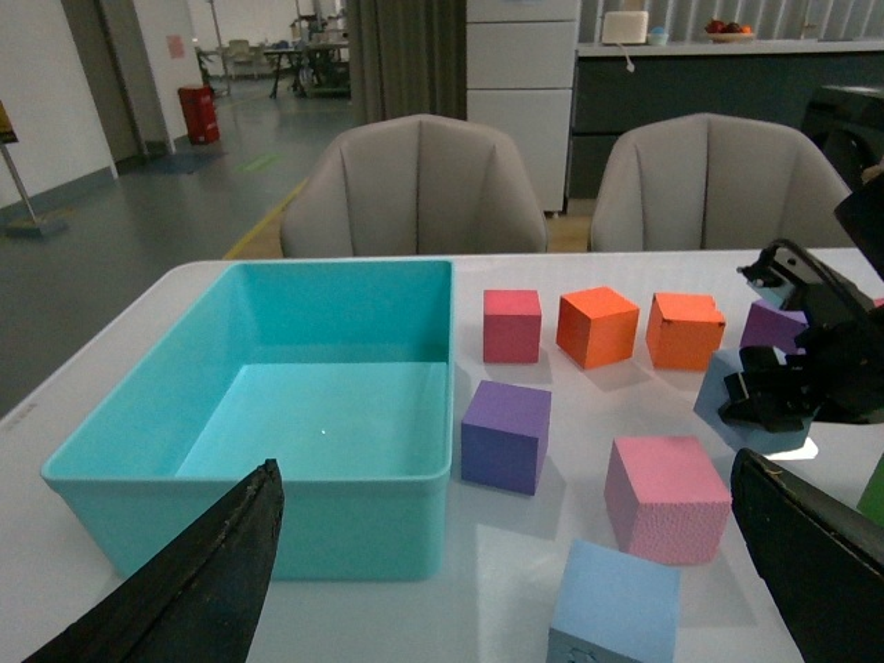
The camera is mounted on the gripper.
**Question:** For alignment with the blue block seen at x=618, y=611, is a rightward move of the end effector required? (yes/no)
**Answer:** Yes

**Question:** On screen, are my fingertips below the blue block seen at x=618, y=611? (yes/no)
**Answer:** No

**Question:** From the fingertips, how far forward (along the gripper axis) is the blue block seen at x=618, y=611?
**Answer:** 94 mm

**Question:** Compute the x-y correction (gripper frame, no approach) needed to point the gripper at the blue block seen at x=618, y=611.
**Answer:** Right 80 mm; down 188 mm

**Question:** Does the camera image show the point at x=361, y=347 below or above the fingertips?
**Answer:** Above

